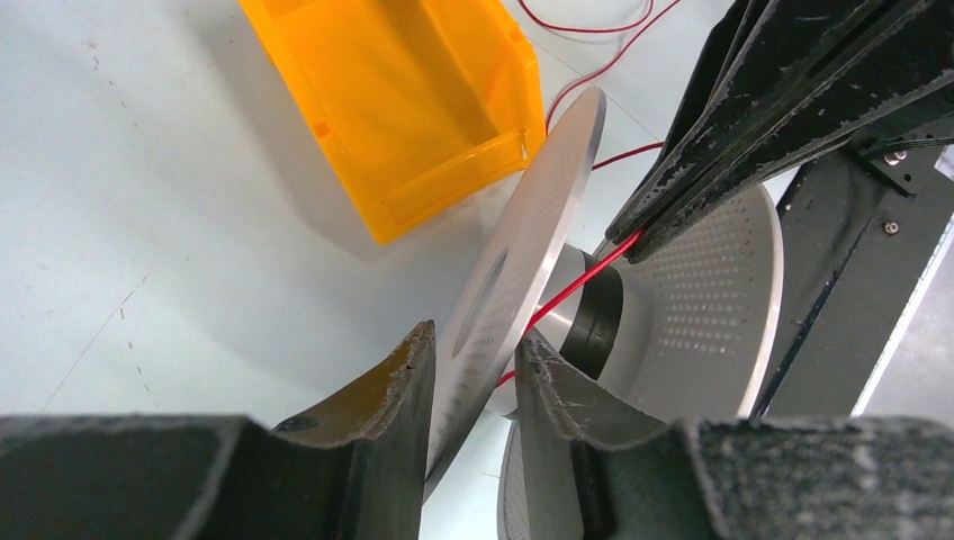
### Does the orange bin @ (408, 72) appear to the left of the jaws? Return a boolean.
true

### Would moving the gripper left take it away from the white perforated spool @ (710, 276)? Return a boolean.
true

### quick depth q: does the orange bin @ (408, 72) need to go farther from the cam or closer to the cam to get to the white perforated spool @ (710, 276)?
closer

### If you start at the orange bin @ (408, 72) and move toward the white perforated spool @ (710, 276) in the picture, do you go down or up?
down

